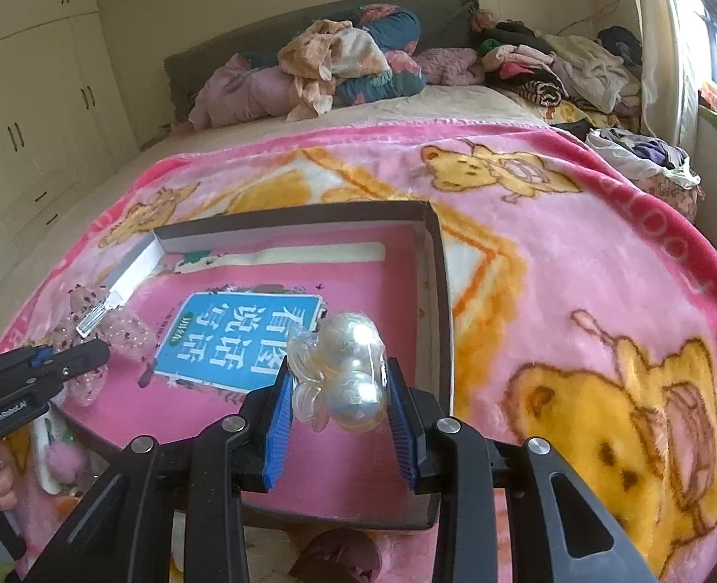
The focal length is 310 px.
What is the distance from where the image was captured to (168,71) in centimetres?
151.3

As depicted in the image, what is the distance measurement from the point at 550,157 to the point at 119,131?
10.137ft

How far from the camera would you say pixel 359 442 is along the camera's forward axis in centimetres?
14.0

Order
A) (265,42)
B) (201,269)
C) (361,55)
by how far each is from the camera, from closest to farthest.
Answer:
1. (201,269)
2. (361,55)
3. (265,42)

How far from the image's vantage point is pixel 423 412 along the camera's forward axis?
0.274 ft

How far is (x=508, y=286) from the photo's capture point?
203 mm

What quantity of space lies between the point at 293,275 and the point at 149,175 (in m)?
0.640

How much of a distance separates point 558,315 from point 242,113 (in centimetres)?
131.8

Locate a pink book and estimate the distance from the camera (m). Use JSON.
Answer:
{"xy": [238, 342], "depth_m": 0.196}

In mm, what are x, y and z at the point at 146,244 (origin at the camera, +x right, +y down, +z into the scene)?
(-236, -53, 284)

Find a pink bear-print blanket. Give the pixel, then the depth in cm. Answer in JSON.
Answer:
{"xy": [595, 311], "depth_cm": 17.2}

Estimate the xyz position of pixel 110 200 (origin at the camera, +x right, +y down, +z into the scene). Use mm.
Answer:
(-787, -294, 718)

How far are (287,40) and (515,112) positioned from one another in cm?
153.0

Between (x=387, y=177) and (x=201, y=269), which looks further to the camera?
(x=387, y=177)

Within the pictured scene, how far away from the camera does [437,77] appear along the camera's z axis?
116.0 centimetres

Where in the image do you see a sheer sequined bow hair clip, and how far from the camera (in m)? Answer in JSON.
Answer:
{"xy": [127, 334], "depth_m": 0.171}

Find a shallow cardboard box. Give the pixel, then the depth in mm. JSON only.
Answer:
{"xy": [436, 281], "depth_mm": 182}

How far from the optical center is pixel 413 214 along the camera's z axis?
24.5 centimetres

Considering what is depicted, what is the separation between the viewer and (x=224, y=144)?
83.6cm

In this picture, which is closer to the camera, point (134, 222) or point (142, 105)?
point (134, 222)

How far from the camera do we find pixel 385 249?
255mm
